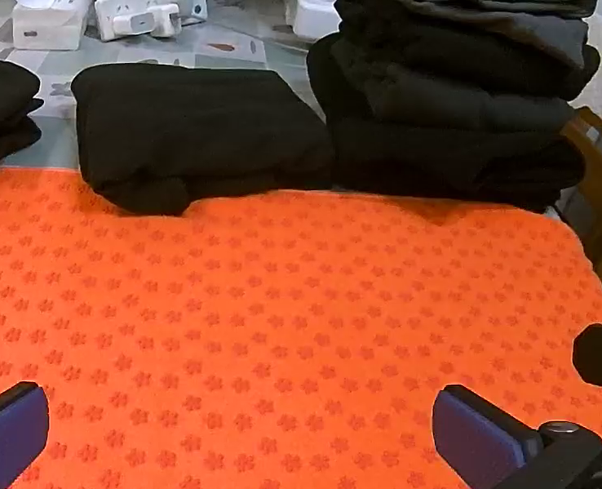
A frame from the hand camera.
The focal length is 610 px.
Query: what depth is pixel (164, 286) at
Use mm.
Result: 456 mm
Query: Camera-to-pixel (391, 42) range, in mm?
Result: 549 mm
Query: Estimate, in the real 3D scene, the distance from pixel (294, 248) to pixel (276, 333). Use mm.
Result: 101 mm
Query: I need to know which is nearer the camera, pixel (294, 248) or pixel (276, 333).
Result: pixel (276, 333)
